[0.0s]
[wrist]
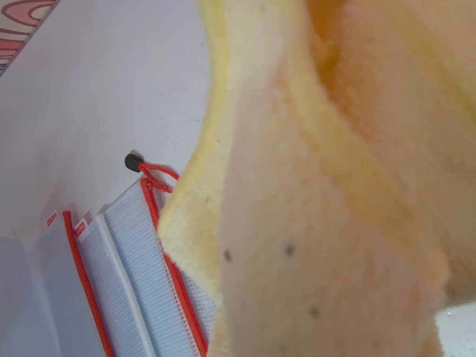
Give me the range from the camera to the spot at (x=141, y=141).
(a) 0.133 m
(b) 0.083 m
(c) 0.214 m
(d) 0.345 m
d
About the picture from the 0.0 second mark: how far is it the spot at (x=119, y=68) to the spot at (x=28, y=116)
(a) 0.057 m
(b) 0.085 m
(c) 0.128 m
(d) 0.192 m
d
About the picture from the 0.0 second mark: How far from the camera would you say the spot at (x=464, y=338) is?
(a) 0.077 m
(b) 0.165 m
b
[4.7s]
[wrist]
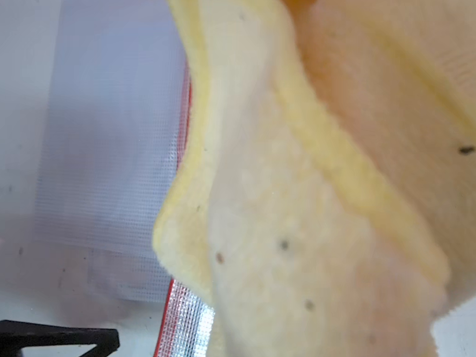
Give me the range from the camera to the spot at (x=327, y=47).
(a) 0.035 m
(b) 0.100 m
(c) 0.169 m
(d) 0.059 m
d
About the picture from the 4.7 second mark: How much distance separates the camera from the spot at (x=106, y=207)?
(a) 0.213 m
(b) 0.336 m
b
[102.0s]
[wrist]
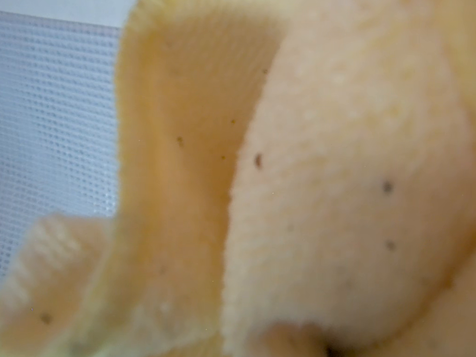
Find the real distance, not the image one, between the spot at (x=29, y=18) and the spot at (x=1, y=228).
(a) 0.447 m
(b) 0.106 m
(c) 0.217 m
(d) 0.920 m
b
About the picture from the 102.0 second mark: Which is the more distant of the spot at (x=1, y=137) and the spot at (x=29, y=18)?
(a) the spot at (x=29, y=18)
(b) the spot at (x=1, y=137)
b
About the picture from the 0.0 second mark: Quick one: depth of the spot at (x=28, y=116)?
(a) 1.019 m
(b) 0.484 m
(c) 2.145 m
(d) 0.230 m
b
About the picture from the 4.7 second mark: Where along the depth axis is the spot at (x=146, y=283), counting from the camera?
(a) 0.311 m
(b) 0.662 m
a
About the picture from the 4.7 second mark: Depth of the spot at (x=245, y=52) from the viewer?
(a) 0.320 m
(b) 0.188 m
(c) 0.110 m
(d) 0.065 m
d
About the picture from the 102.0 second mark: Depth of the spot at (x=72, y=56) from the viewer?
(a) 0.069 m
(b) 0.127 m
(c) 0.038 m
b
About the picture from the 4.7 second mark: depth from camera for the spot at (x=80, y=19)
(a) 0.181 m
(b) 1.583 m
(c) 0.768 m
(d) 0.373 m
d
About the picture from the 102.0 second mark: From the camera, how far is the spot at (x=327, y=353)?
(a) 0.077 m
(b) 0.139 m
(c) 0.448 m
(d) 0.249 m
a
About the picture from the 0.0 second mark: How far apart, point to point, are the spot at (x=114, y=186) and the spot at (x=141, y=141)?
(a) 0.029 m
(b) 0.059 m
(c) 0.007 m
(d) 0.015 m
b
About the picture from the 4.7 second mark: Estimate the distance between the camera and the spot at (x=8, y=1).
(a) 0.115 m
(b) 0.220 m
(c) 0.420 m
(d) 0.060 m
c
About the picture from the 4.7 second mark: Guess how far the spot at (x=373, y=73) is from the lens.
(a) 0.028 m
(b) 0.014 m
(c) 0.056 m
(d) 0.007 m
c
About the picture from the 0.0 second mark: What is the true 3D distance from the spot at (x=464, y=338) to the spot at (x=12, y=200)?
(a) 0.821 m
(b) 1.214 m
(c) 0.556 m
c
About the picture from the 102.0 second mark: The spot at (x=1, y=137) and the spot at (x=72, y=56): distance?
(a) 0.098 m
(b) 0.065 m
b
